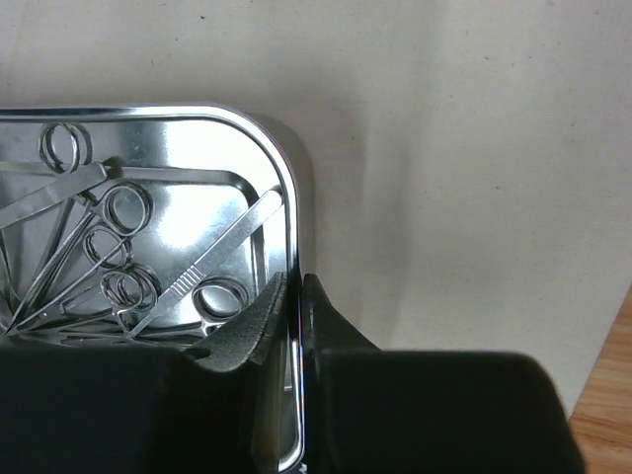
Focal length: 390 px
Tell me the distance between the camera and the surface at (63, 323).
9.2in
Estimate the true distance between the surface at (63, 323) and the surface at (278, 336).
7.7in
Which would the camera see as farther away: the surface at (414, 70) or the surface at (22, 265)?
the surface at (22, 265)
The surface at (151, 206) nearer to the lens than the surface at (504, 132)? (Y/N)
N
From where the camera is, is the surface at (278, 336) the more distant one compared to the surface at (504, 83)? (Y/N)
N
